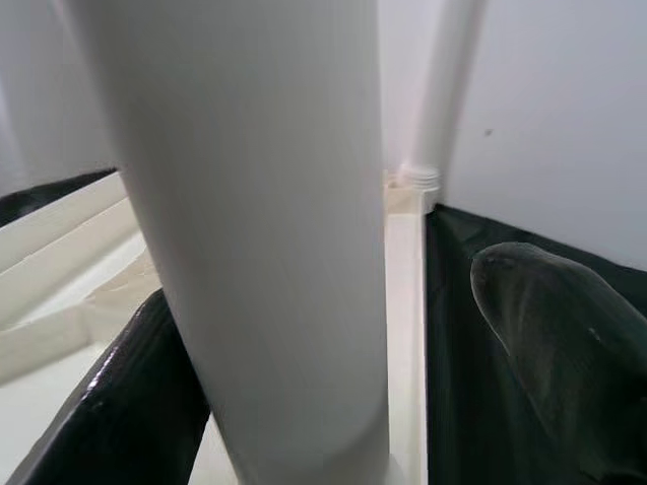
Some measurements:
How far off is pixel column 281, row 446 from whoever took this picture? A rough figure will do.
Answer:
around 3 inches
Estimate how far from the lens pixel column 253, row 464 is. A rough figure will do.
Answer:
around 3 inches
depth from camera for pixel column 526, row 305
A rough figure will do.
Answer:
around 3 inches
